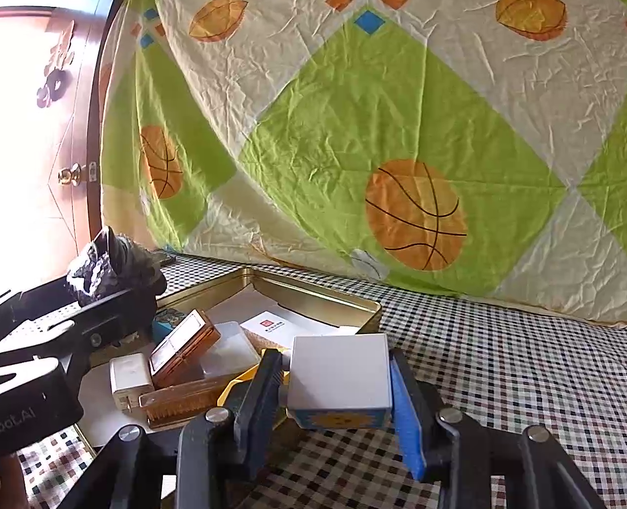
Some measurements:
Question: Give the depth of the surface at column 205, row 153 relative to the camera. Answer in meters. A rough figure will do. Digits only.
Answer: 0.54

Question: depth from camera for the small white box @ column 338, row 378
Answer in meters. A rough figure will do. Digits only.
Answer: 0.10

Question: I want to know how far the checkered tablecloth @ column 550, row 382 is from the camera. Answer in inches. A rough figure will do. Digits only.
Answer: 9

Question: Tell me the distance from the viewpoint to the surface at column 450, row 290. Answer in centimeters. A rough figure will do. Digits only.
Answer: 44

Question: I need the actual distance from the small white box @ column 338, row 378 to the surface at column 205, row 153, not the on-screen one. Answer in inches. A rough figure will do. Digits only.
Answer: 21

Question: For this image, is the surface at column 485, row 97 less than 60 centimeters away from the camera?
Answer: yep

